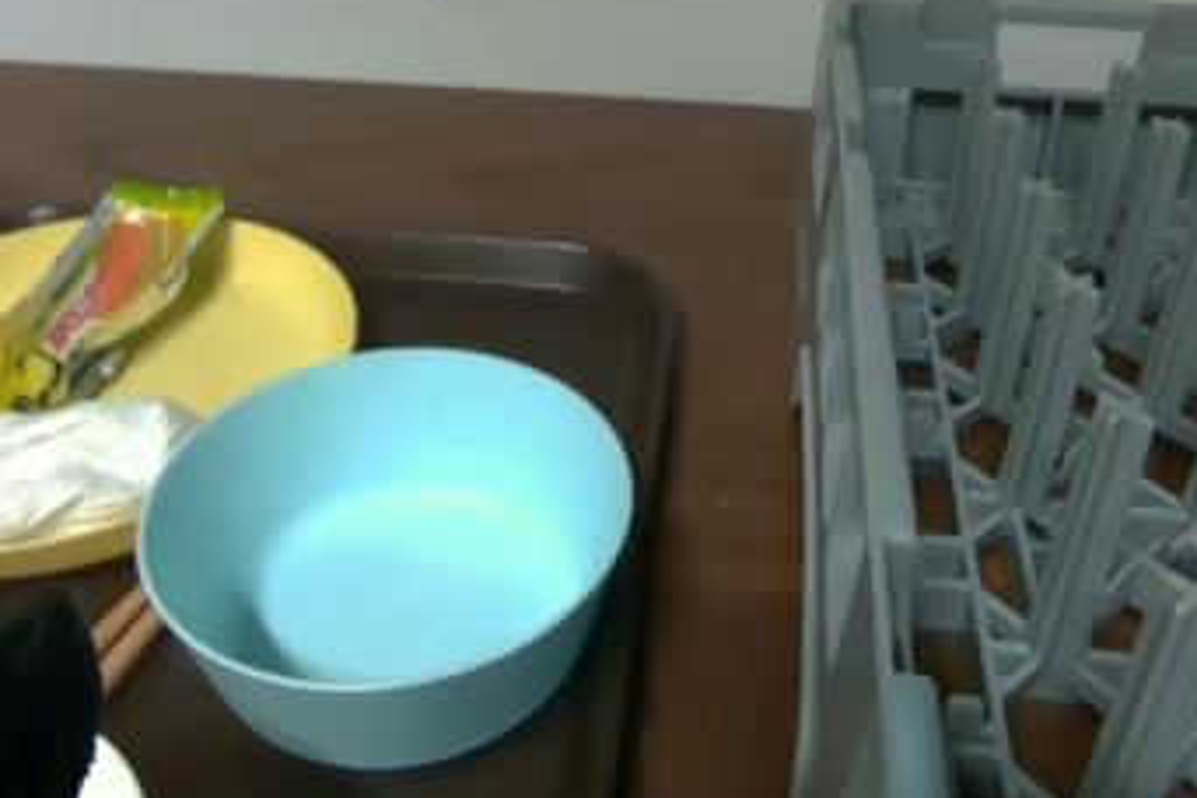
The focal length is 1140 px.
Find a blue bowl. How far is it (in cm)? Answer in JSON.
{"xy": [390, 558], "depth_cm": 31.9}
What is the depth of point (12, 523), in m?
0.299
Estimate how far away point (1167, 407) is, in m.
0.364
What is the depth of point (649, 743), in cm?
27.6
